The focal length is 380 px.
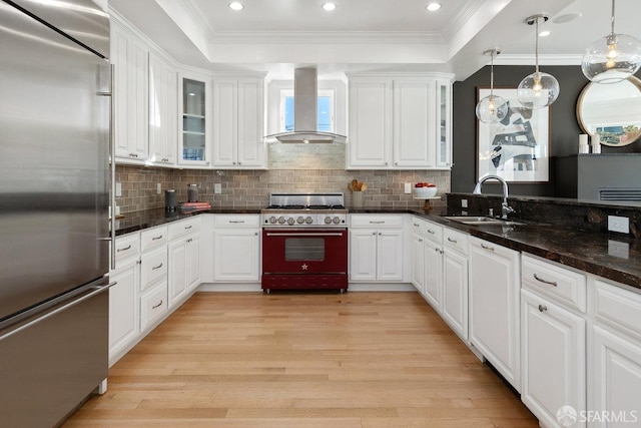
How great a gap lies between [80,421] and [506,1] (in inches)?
146

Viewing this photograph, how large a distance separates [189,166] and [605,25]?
179 inches

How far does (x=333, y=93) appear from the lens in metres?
4.63

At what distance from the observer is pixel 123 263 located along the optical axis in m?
2.39

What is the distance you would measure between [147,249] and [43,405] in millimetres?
1289

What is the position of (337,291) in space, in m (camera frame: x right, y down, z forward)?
(0.18, 0.84, 4.21)

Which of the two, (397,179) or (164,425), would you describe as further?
(397,179)

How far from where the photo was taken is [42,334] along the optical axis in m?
1.57

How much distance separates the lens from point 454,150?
15.5 ft

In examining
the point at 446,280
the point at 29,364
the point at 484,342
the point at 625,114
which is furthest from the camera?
the point at 625,114

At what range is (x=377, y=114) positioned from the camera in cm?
437

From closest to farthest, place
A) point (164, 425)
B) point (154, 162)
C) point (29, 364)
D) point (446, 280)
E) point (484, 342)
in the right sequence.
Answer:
point (29, 364)
point (164, 425)
point (484, 342)
point (446, 280)
point (154, 162)

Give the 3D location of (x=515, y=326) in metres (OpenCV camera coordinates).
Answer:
(0.97, 0.56, 1.92)

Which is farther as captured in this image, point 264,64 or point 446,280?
point 264,64

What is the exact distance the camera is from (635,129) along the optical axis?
15.3 feet

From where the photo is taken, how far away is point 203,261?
4.13m

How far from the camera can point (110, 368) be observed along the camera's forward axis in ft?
7.80

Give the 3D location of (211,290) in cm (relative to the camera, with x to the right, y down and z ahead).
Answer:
(-119, 84, 422)

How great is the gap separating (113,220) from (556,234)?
240cm

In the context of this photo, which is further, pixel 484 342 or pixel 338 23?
pixel 338 23

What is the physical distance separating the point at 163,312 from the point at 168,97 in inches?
84.2

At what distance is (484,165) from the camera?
15.5 ft

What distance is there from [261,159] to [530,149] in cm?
325
